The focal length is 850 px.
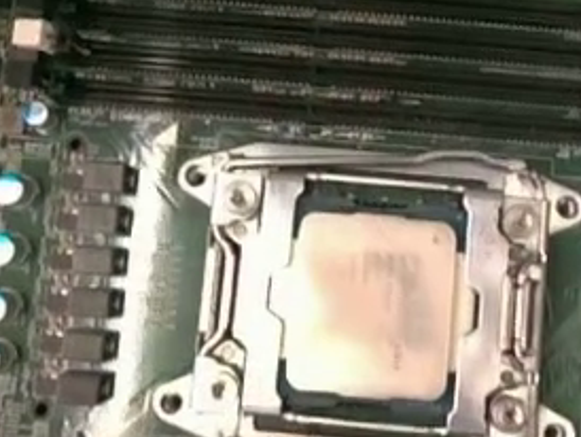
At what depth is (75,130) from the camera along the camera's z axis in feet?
0.722

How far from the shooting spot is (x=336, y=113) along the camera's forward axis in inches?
8.34

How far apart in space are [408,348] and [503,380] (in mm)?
24

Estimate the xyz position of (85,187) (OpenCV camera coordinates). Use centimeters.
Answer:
(-5.0, -0.8, 21.3)

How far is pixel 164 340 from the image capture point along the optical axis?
0.214 meters

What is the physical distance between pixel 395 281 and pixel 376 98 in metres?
0.047

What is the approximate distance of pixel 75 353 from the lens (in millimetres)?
210

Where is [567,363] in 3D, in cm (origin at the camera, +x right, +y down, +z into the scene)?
(6.8, 3.6, 20.5)

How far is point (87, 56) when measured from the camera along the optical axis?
0.217 metres

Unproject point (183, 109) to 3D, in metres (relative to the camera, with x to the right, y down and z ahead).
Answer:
(-0.027, -0.028, 0.217)

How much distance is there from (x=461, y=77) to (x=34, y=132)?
0.110 m

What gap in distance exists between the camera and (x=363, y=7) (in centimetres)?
21.4

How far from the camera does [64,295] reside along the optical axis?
216 mm

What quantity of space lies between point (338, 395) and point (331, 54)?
85 mm

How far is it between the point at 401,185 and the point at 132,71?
0.075 m

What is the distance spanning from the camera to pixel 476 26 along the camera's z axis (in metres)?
0.212

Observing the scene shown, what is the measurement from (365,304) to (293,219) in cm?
2.7

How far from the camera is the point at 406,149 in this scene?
0.211 meters
